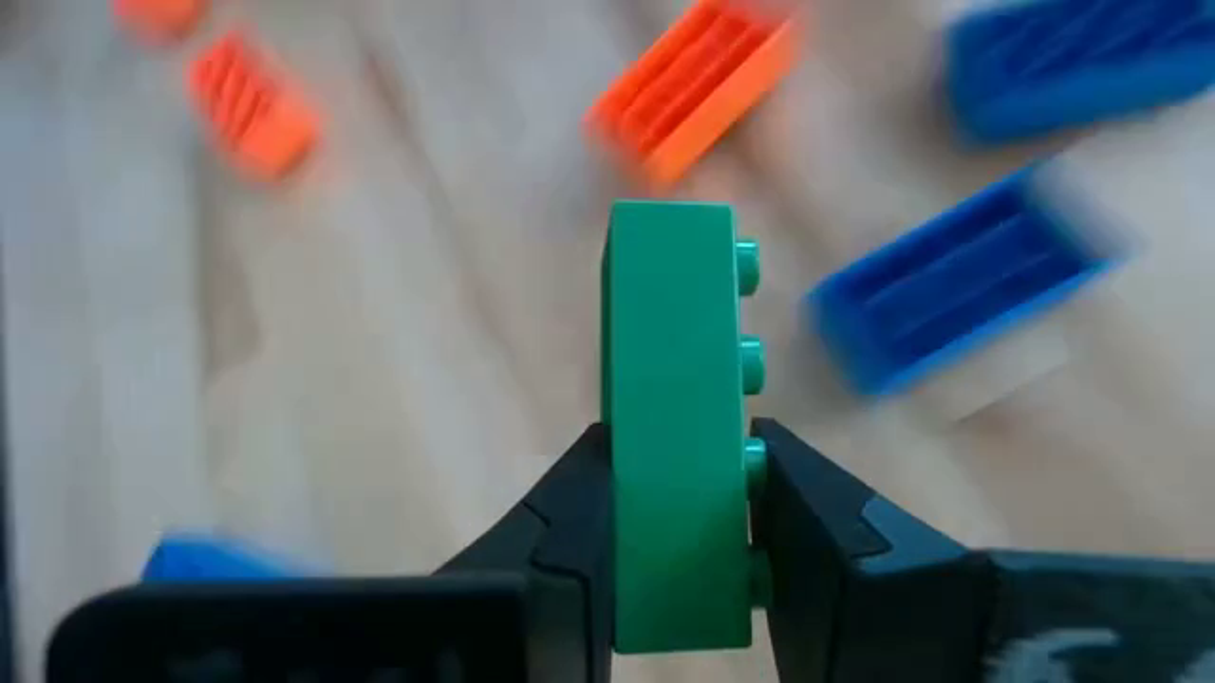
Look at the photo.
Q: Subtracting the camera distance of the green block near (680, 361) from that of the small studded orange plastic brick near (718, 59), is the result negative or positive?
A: positive
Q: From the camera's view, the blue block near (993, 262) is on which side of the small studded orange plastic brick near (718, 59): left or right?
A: right
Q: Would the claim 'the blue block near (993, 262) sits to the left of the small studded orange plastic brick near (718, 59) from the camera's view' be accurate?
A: no
